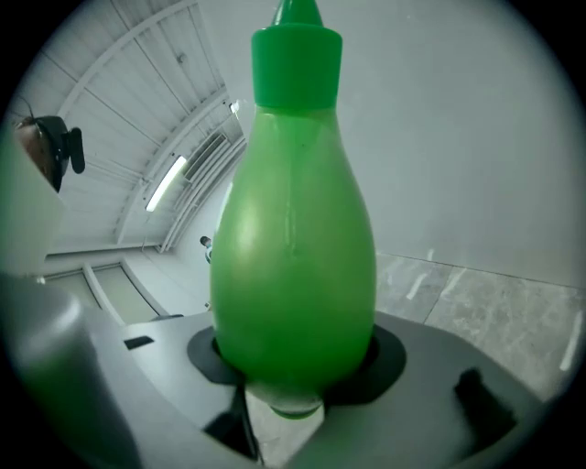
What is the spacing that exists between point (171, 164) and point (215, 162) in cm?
116.9

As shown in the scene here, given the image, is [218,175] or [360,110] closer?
[360,110]

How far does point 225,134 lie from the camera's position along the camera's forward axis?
281.6 cm

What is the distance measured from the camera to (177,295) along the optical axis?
2224 millimetres

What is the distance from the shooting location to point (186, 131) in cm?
172.2

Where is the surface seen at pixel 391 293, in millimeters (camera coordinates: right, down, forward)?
(254, 159, 297)

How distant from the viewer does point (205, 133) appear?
2.316 metres

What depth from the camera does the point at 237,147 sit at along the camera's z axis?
3.039m

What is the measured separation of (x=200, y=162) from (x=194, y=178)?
1.250ft

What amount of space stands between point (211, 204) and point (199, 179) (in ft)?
2.405

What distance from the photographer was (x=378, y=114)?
0.126 m

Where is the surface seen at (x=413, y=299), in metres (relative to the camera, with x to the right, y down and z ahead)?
(0.266, 0.150, 0.231)

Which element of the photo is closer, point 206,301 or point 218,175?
point 206,301

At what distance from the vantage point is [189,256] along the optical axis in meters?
3.231

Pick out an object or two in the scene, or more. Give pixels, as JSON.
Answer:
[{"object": "bottle", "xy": [293, 267]}]

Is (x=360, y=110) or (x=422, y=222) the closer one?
(x=360, y=110)

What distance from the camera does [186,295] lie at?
2431 millimetres

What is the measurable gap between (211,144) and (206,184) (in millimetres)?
981
